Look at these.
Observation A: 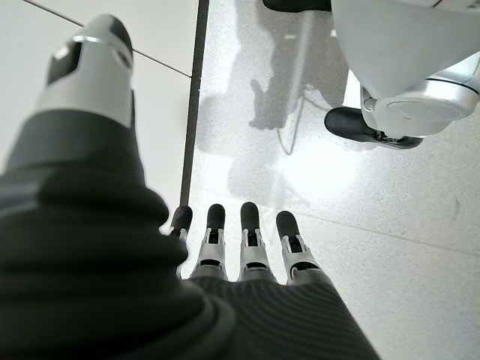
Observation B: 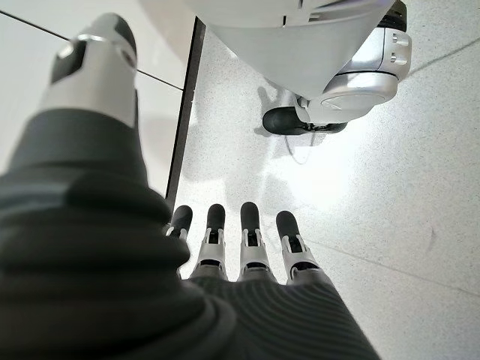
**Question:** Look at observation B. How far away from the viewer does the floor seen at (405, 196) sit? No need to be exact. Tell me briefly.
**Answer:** 0.52 meters or so.

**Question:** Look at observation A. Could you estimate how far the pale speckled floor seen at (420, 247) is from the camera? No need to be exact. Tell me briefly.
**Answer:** The camera is 0.54 meters from the pale speckled floor seen at (420, 247).

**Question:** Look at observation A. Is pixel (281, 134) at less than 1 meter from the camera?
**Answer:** yes

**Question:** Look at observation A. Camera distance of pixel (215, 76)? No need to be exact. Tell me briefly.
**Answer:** 0.61 meters from the camera.

